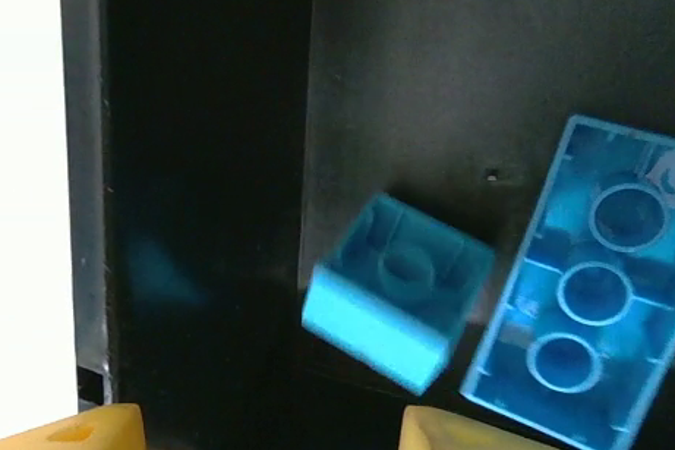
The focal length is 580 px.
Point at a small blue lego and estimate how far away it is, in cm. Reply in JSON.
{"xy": [398, 290], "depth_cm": 12.4}
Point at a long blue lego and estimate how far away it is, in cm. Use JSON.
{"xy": [596, 301], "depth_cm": 10.8}
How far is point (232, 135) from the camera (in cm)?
12.3
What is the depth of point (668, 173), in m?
0.103
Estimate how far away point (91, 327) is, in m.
0.101
